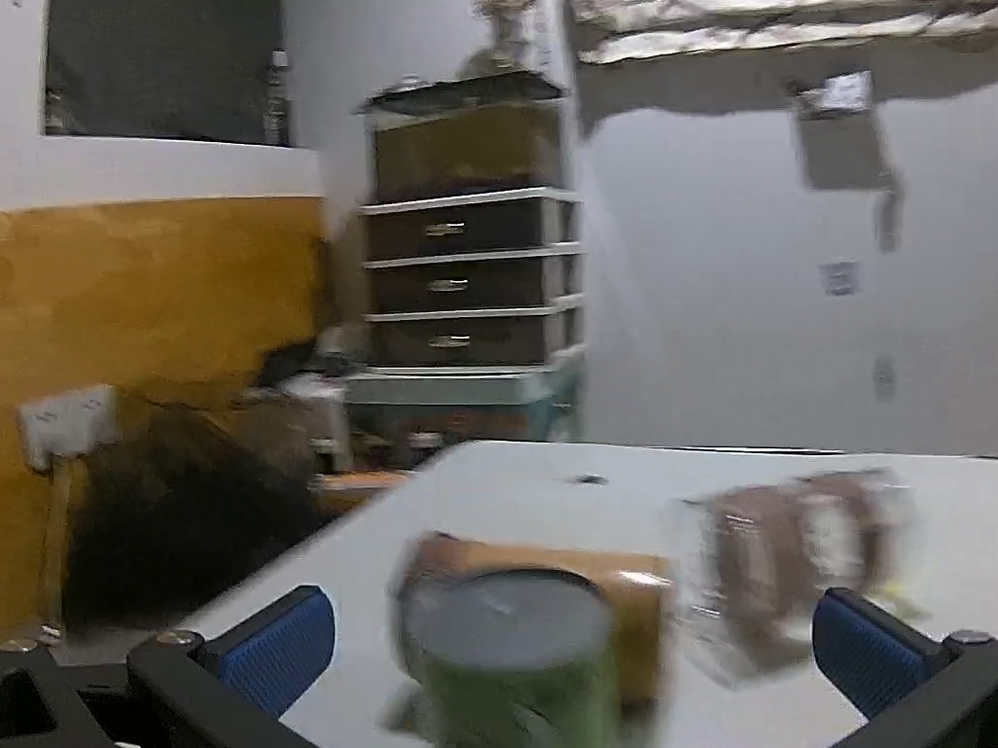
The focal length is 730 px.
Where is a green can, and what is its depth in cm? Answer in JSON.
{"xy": [513, 651], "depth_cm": 23.3}
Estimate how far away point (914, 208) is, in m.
1.112
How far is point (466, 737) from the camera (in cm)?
23.6
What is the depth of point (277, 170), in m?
1.293
